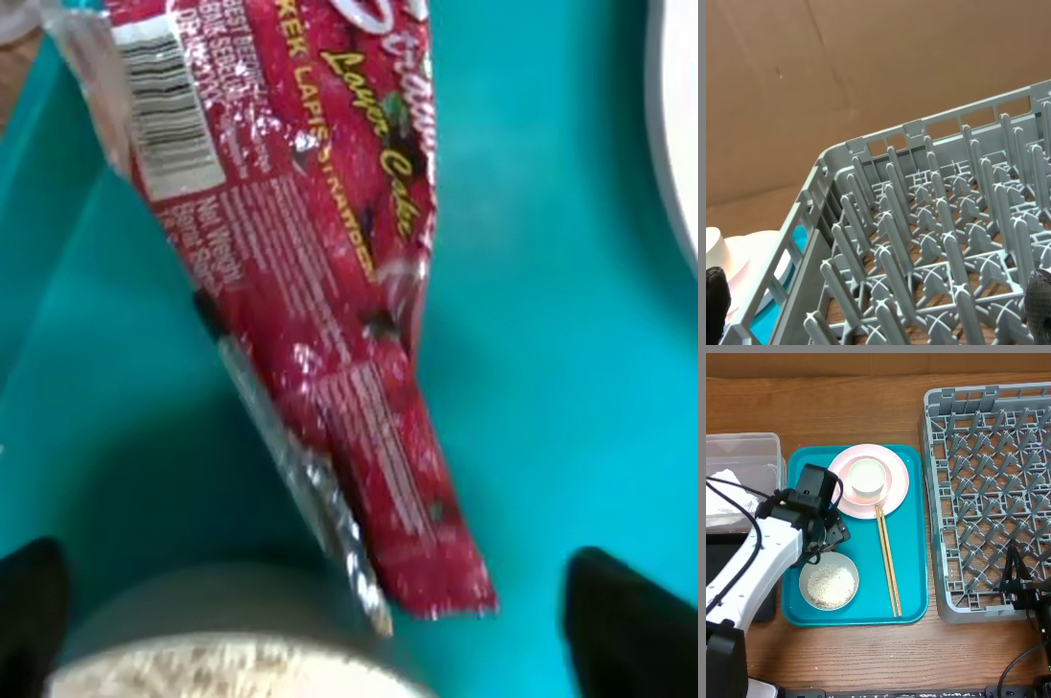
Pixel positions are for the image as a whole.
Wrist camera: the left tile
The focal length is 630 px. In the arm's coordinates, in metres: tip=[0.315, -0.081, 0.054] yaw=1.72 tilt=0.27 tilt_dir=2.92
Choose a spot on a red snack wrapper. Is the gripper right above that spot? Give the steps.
Red snack wrapper: at (318, 291)
Spot straight below the gripper: (304, 504)
Gap right in the image ≈ 0.003 m
Gap up in the image ≈ 0.040 m
Image right, in the arm's axes = (cos(yaw), sin(yaw)) = (cos(1.72), sin(1.72)) = (-0.149, 0.989)
Image up, in the arm's axes = (-sin(yaw), cos(yaw)) = (-0.989, -0.149)
Move = gap right * image right + gap up * image up = 0.003 * (-0.149, 0.989) + 0.040 * (-0.989, -0.149) = (-0.040, -0.003) m
Goal = tip + move = (0.315, -0.081) + (-0.040, -0.003) = (0.275, -0.084) m
Distance to move = sqrt((-0.040)^2 + (-0.003)^2) = 0.040 m
Lined up (within 0.02 m)? 0.040 >= 0.02, so no
